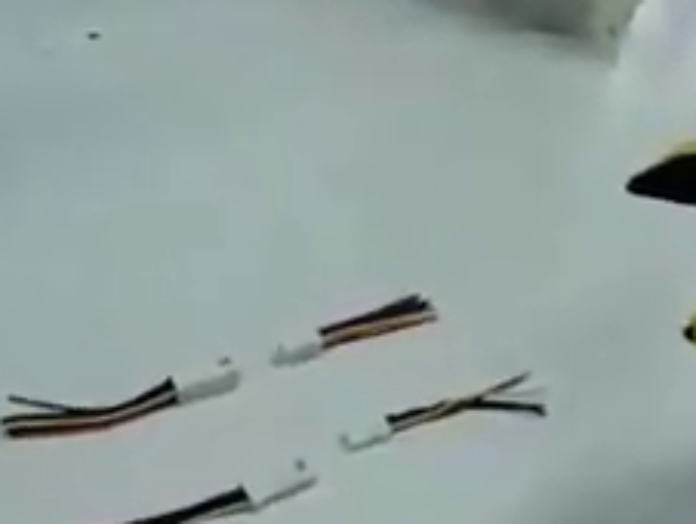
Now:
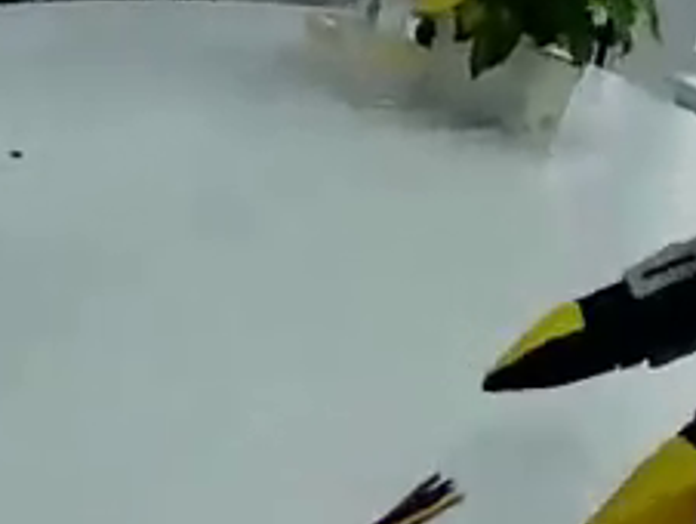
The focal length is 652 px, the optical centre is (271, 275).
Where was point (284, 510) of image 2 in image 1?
[269, 303]
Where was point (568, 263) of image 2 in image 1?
[603, 151]
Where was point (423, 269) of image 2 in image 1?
[452, 139]
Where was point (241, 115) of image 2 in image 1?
[311, 8]
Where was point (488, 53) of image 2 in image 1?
out of view
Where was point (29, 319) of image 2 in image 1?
[85, 155]
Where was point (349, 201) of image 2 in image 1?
[395, 81]
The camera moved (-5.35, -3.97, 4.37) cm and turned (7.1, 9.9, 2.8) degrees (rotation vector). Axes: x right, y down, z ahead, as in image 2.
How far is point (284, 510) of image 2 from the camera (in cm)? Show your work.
In image 1: (269, 303)
Lens distortion: too large to triangulate
Estimated depth: about 23.6 cm
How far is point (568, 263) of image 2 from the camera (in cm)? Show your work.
In image 1: (603, 151)
Lens distortion: too large to triangulate
Estimated depth: about 47.0 cm
